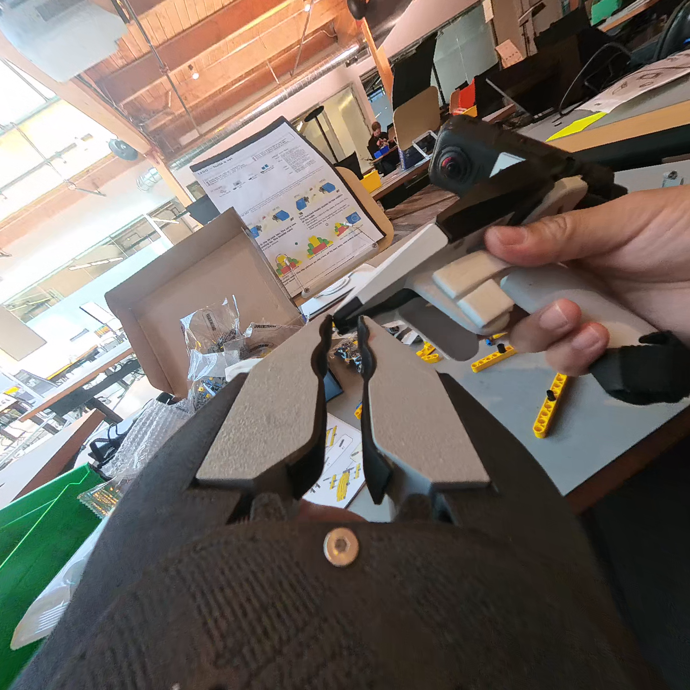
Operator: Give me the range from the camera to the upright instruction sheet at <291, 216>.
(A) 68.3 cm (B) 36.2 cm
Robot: (A)
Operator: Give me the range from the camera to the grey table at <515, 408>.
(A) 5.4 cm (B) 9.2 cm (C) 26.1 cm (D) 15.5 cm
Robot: (C)
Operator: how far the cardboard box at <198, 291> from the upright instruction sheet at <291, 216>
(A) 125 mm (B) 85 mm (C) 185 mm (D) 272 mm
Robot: (D)
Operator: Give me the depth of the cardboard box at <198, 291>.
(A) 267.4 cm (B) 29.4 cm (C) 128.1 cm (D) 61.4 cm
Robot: (D)
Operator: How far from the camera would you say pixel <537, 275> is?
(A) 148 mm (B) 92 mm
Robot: (A)
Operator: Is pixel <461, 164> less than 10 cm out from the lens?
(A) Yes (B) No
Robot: (B)
